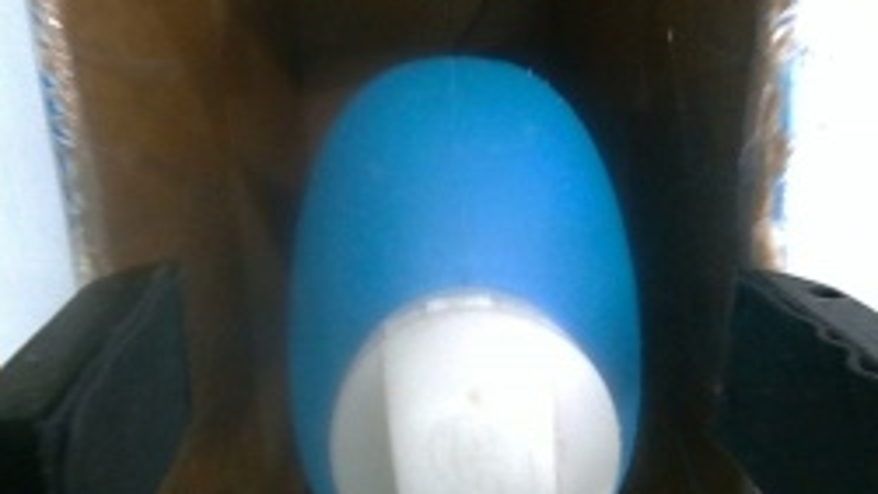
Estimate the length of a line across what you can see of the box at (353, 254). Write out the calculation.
Real size ≈ 9.5 cm
Endpoints: (85, 254), (750, 254)
Size in the image = 750 − 85 = 665 px
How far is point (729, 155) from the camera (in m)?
0.111
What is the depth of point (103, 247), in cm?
11.5
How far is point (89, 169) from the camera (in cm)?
11.4
